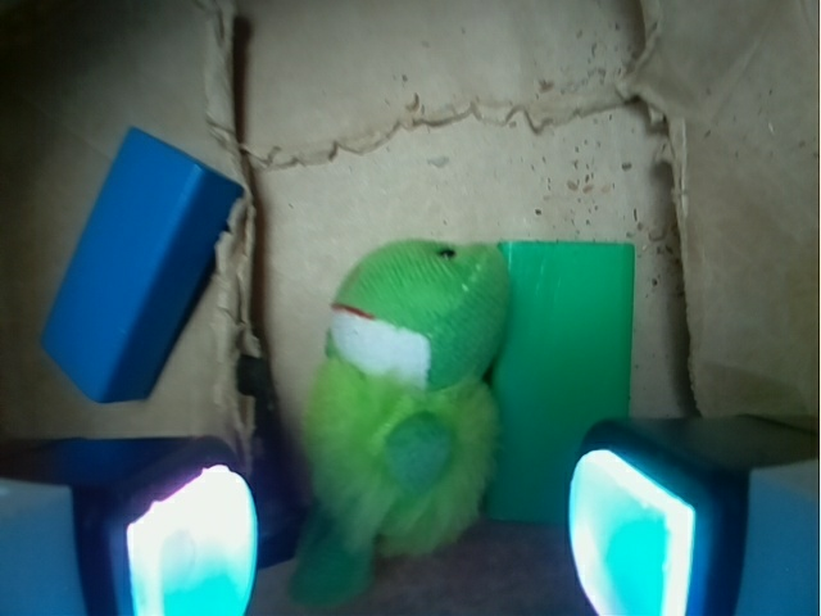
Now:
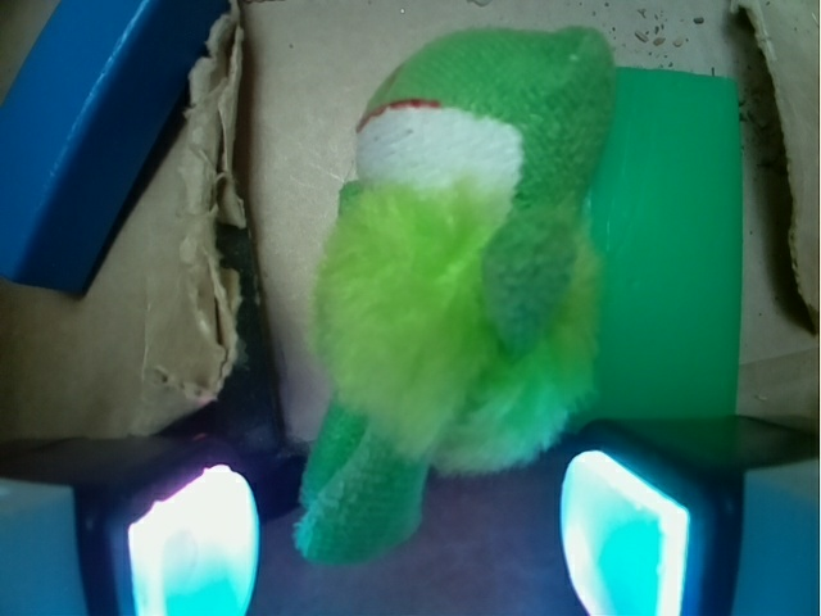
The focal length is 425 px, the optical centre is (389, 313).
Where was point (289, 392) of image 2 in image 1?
[299, 472]
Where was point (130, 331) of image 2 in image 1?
[181, 425]
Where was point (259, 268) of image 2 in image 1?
[274, 380]
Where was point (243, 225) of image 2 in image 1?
[258, 354]
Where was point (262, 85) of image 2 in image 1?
[270, 237]
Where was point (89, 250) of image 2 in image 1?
[148, 368]
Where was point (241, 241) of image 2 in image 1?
[260, 364]
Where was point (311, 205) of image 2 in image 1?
[310, 332]
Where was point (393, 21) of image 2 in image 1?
[368, 184]
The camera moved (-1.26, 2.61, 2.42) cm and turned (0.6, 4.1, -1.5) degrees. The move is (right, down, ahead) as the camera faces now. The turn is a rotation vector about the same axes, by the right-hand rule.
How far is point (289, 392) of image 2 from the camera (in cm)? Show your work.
Match in image 1: (299, 472)
Lens distortion: small
Corrected for the turn = (299, 472) rotated by (-0.6, -4.1, 1.5) degrees = (262, 477)
Parallax in y = 477 − 392 = 85 px
Pixels from centre = 477 − 313 = 164 px
Depth = (focal length × move down − pixels from centre × move ahead) / parallax = (425 × 2.61 − 164 × 2.42) / 85 = (1109.25 − 396.88) / 85 = 712.37 / 85 = 8.4 cm
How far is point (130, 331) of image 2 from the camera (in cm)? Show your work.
Match in image 1: (181, 425)
Lens distortion: too large to triangulate
Estimated depth ≈ 8.3 cm
